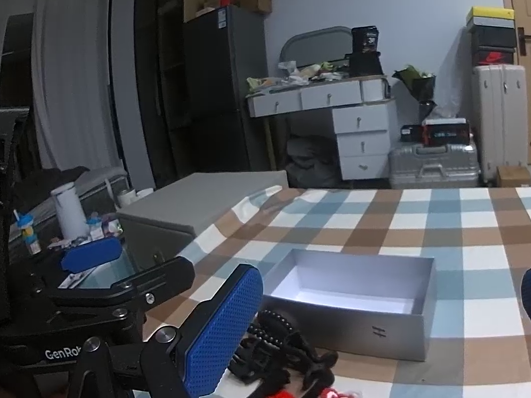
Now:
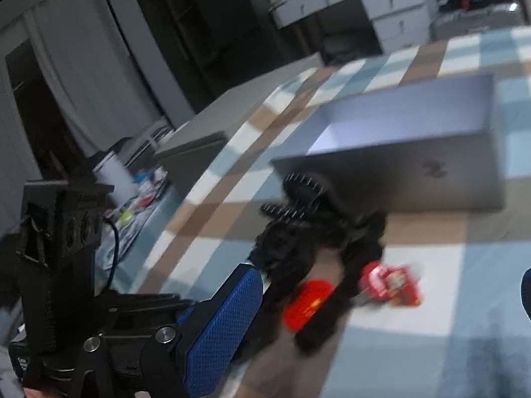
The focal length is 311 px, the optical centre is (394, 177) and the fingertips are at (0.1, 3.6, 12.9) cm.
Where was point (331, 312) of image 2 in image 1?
out of view
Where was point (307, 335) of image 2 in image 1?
out of view
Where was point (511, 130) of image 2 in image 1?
[440, 297]
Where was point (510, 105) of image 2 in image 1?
[443, 273]
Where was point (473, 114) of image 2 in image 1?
[412, 287]
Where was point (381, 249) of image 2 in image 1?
[333, 378]
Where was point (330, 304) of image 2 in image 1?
out of view
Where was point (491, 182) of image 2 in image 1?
[418, 346]
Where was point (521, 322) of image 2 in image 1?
out of view
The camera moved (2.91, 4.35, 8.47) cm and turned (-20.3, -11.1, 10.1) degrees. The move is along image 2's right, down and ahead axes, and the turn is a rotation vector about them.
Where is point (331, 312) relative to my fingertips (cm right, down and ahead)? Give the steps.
Same point in image 1: out of view, so can't triangulate
Depth by eye ≈ 17.1 cm
Right of the camera ≈ -3.7 cm
Down from the camera ≈ 8.1 cm
Offset = (right, down, depth) - fingertips = (-3.7, 8.1, 17.1) - (0.1, 3.6, 12.9) = (-3.8, 4.5, 4.2) cm
Would the fingertips close on that exact spot? no
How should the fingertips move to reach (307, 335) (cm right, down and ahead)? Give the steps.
Same point in image 1: out of view, so can't triangulate
Depth by eye ≈ 16.2 cm
Right of the camera ≈ -5.2 cm
Down from the camera ≈ 9.4 cm
Offset = (right, down, depth) - fingertips = (-5.2, 9.4, 16.2) - (0.1, 3.6, 12.9) = (-5.3, 5.8, 3.3) cm
Would the fingertips close on that exact spot? no
